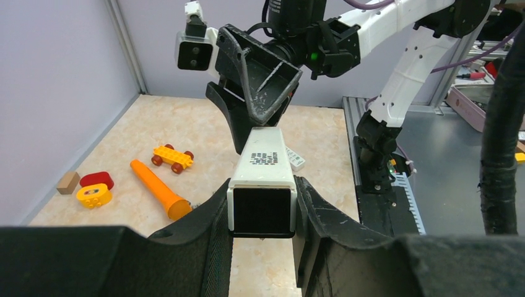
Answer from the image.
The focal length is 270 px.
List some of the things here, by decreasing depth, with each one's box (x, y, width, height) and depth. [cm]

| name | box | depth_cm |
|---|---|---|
| red screwdriver | [456, 72, 30, 7] | 99.1 |
| white remote control | [286, 147, 19, 25] | 67.5 |
| yellow toy car | [151, 144, 43, 30] | 66.5 |
| red toy block | [79, 171, 35, 19] | 62.0 |
| brown wooden block | [56, 171, 24, 24] | 61.3 |
| yellow toy block | [76, 183, 36, 26] | 58.6 |

